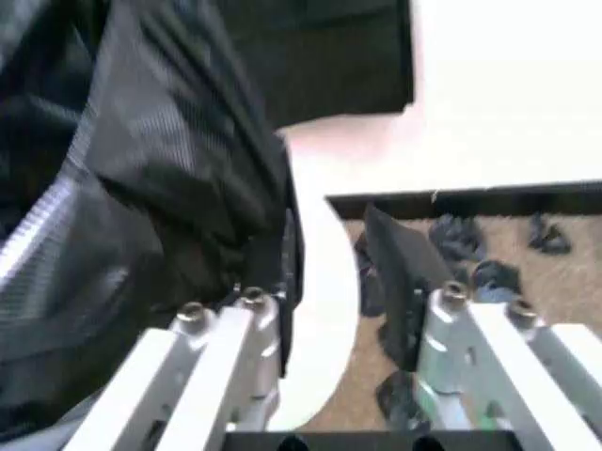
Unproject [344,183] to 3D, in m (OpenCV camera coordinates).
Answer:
(0.092, -0.063, 0.575)

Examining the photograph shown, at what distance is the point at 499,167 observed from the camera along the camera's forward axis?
1.467ft

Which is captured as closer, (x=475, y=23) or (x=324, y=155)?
(x=475, y=23)

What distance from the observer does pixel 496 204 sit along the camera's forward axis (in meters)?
0.487

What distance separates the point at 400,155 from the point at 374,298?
18.4 centimetres

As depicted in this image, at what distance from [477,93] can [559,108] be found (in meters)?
0.096

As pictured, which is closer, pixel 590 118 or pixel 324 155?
pixel 590 118

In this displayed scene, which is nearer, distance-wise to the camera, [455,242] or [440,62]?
[440,62]

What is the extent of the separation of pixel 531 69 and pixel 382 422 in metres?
0.394

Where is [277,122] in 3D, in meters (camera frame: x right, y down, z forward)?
(-0.027, -0.120, 0.464)

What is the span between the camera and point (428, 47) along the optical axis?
372 mm

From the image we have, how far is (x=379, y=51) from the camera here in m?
0.356

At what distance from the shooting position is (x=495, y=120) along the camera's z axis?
0.403 metres

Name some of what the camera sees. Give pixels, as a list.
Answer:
- trash bin (169, 188)

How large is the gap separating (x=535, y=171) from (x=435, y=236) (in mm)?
156

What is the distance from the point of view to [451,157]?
1.509ft

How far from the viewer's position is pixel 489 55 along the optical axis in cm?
35.8

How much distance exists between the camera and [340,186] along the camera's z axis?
585 mm
